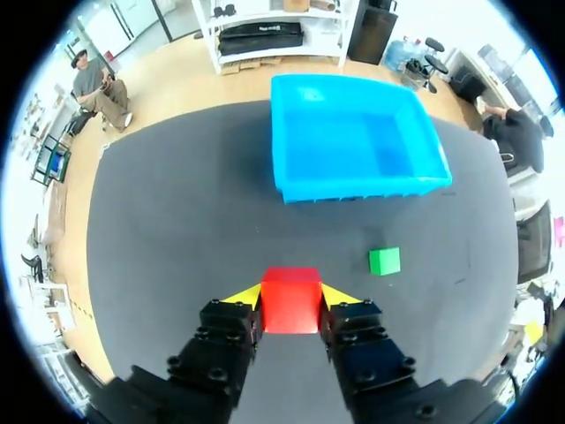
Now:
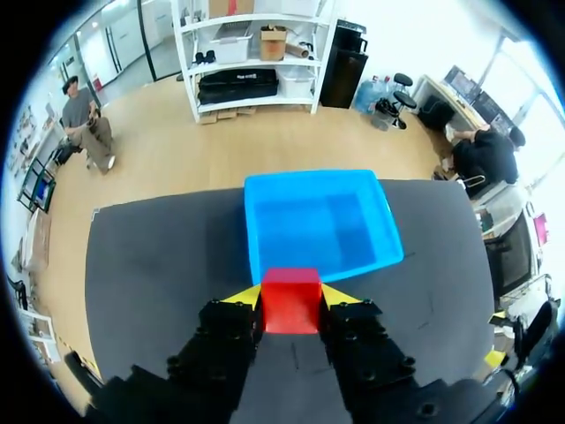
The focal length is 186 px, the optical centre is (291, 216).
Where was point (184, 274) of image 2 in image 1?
[192, 189]
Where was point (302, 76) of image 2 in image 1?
[328, 29]
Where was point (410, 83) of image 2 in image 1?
[441, 49]
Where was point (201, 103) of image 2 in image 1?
[222, 54]
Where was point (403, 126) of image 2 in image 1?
[434, 91]
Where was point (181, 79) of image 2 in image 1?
[199, 37]
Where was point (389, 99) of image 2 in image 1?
[420, 61]
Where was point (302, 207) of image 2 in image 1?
[335, 119]
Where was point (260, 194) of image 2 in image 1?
[289, 99]
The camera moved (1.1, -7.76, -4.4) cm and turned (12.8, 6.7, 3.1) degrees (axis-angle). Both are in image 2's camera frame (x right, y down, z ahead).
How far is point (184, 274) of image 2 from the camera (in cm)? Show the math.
In image 1: (192, 189)
Lens distortion: too large to triangulate
Depth by eye ≈ 27.0 cm
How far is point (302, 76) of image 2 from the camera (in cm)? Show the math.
In image 1: (328, 29)
Lens distortion: too large to triangulate
Depth by eye ≈ 126.8 cm
